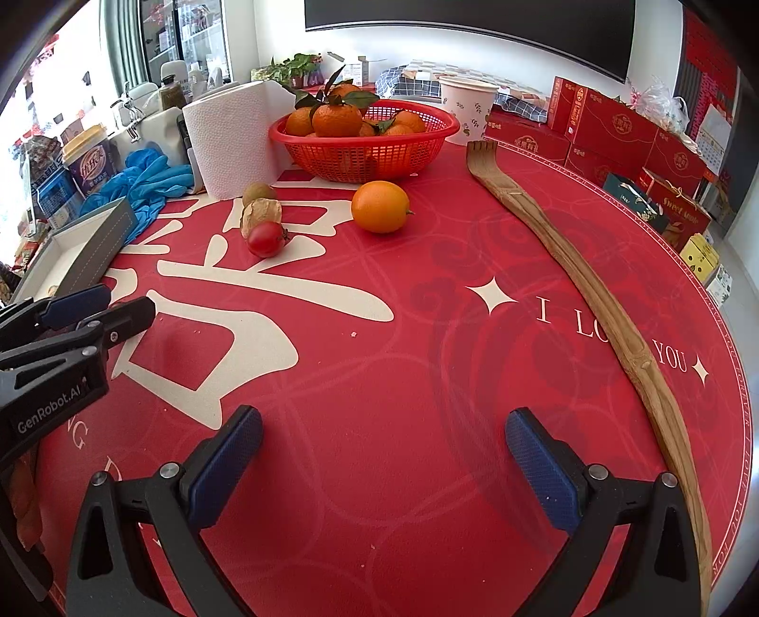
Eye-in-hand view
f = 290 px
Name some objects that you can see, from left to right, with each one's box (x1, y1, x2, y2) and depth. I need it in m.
- white paper towel roll: [183, 82, 294, 199]; 0.173 m
- dried physalis fruit: [240, 198, 282, 239]; 0.167 m
- dried physalis fruit: [242, 182, 277, 206]; 0.184 m
- red cherry tomato: [247, 221, 288, 258]; 0.159 m
- red plastic basket: [269, 99, 460, 183]; 0.191 m
- orange fruit: [285, 107, 314, 137]; 0.209 m
- orange fruit: [312, 104, 362, 137]; 0.187 m
- orange fruit: [351, 180, 410, 234]; 0.161 m
- orange fruit: [383, 123, 415, 136]; 0.217 m
- orange fruit: [393, 110, 426, 133]; 0.231 m
- white paper cup: [438, 75, 499, 145]; 0.244 m
- red gift box: [485, 107, 569, 165]; 0.944 m
- red gift box: [564, 146, 639, 188]; 0.890 m

